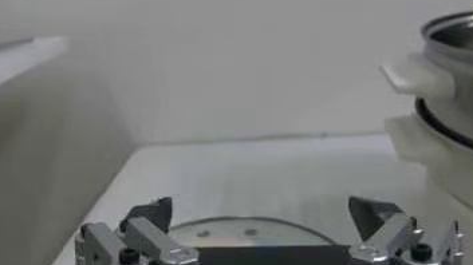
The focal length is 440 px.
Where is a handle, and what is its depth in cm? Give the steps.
Location: (417, 78)
Opposite edges: (385, 75), (450, 75)
Size in pixels = 450 - 385 = 65 px
Real size: about 5.2 cm
Distance = focal length * real size / size in pixels = 440 * 5.2 / 65 = 35.2 cm
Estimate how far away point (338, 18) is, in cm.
67.8
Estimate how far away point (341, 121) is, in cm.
73.1
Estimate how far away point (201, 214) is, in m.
0.55
